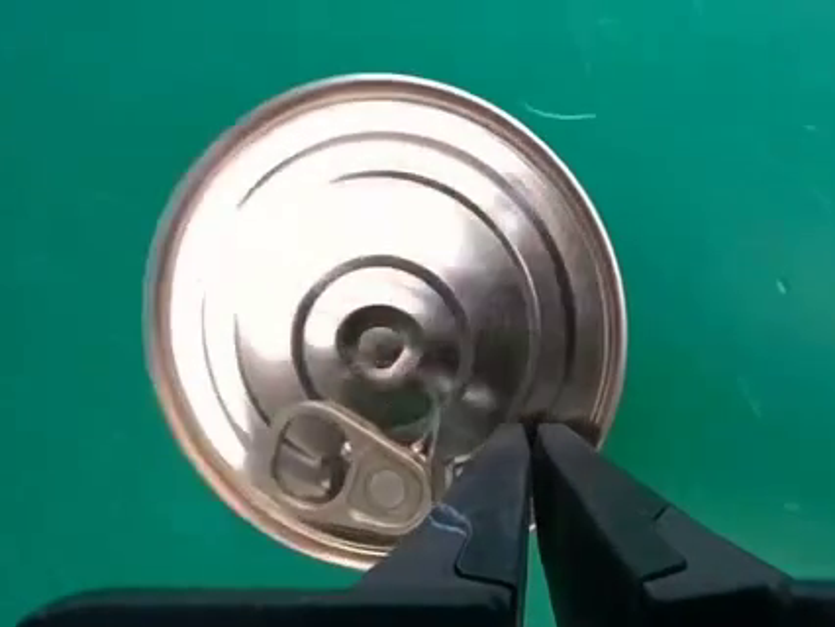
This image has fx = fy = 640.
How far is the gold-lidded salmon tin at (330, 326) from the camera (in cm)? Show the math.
Physical size: about 8.9 cm
Endpoints: (164, 415), (581, 192)
Size in the image = sqrt((581 - 164)^2 + (415 - 192)^2) = 473 px
Distance = focal length * physical size / size in the image = 640 * 8.9 / 473 = 12.0 cm
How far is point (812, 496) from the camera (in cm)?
13.9
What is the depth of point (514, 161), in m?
0.12
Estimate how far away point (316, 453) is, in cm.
12.0
